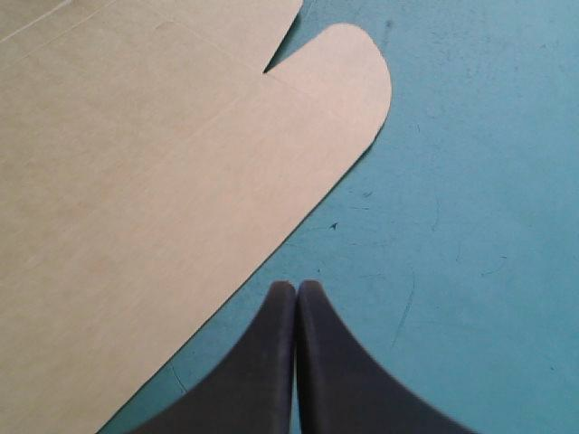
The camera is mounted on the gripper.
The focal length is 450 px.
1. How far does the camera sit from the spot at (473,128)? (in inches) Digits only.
13.0
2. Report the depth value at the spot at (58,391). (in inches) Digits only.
8.6
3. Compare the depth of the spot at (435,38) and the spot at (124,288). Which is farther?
spot at (435,38)
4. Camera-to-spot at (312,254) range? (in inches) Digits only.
10.5
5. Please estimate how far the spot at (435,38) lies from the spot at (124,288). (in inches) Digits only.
12.5
